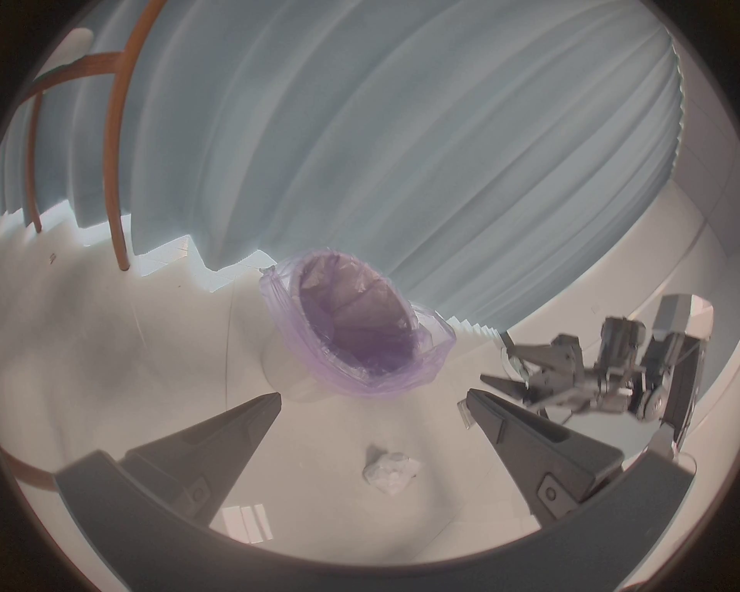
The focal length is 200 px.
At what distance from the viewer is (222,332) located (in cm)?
37.0

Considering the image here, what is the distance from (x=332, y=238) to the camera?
484 millimetres

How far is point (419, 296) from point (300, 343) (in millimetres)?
673

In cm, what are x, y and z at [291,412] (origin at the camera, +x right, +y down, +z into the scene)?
(-16.4, 24.1, 36.1)

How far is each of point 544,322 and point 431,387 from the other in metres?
1.505

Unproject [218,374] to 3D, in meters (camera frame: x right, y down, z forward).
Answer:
(-0.296, 0.152, 0.316)

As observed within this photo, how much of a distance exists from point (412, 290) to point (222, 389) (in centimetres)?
66.8

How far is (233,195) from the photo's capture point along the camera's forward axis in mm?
312

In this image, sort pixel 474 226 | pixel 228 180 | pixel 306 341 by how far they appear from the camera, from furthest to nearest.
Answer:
pixel 474 226 > pixel 228 180 > pixel 306 341

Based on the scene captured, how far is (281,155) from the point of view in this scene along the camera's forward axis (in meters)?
0.310

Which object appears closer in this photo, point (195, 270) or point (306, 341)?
point (306, 341)

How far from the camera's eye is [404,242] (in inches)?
22.36

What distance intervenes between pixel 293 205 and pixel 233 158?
0.594ft

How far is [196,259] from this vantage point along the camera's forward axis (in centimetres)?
41.5

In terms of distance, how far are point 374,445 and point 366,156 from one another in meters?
0.648

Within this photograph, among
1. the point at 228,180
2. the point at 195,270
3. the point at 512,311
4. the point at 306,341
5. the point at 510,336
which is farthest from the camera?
the point at 510,336

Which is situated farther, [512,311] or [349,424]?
[512,311]

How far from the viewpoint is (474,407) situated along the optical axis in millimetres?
82

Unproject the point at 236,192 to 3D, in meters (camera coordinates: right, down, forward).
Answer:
(-0.256, -0.199, 0.309)

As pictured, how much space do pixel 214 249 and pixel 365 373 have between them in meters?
0.449

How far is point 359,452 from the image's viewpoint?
382 millimetres

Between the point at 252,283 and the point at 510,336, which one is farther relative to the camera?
the point at 510,336

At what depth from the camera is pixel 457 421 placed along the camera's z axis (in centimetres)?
64.0
